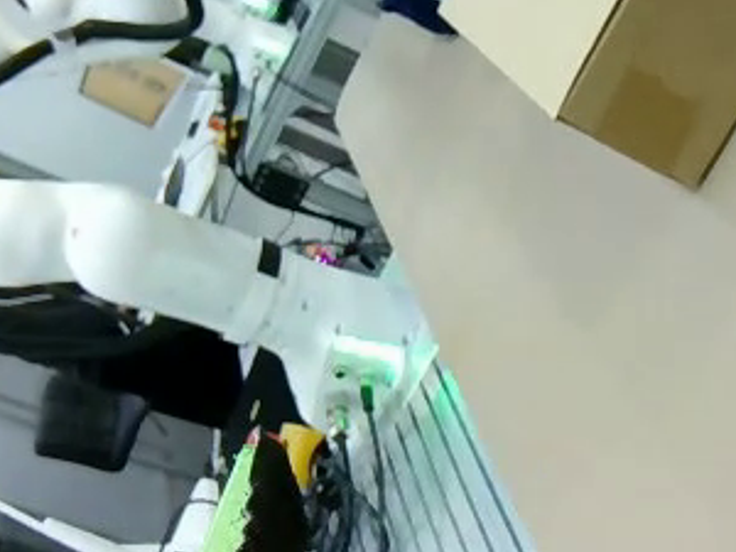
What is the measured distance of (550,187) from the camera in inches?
21.74

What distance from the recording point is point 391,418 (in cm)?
97.2

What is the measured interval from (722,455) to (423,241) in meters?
0.40

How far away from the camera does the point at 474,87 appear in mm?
723

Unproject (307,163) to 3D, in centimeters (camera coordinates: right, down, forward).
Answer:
(-18.5, -33.6, 266.6)

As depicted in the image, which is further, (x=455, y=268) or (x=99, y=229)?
(x=99, y=229)

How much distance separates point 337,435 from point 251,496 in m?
0.89

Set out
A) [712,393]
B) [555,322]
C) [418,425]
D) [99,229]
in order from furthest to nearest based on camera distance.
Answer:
[418,425] > [99,229] > [555,322] > [712,393]

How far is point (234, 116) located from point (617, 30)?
88.12 inches

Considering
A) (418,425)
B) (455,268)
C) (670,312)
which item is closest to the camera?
(670,312)

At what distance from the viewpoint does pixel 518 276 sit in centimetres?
55.3

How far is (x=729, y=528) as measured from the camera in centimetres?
32.7

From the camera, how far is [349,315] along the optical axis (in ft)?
3.19

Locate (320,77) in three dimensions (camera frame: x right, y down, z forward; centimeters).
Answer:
(-14.1, -54.8, 243.7)

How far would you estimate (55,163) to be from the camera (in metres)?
5.88

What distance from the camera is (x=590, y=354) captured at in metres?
0.46

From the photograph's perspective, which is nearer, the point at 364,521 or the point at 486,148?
the point at 486,148

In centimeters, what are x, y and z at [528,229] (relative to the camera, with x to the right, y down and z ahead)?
(10.2, -2.9, 56.2)

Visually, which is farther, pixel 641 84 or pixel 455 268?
pixel 455 268

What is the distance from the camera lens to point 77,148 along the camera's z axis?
586.3 centimetres

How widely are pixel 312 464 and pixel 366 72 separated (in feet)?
1.58

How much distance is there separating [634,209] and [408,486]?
1.690 feet

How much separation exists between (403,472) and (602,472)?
517 mm
